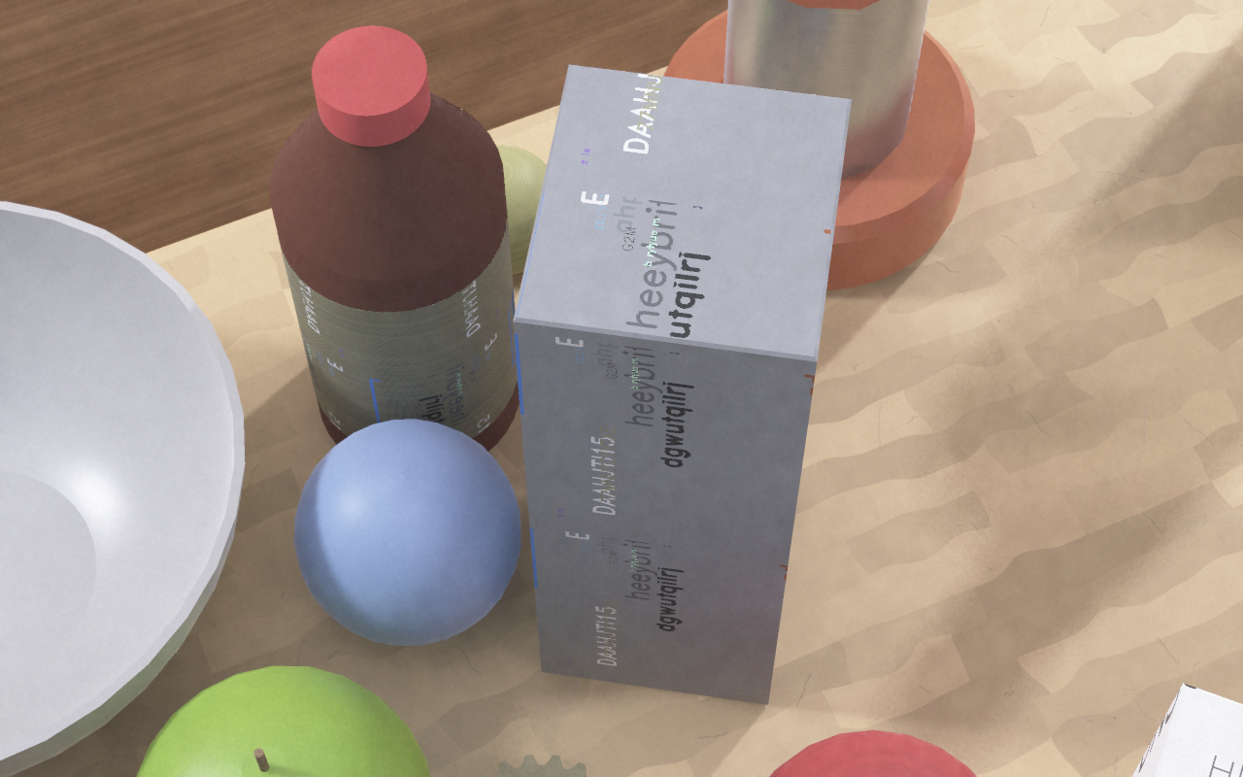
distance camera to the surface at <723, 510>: 554 millimetres
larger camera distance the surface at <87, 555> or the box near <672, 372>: the surface at <87, 555>
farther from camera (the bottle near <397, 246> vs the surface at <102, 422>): the surface at <102, 422>
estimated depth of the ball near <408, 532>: 615 millimetres
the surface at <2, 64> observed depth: 1111 millimetres
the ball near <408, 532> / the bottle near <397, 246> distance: 81 millimetres
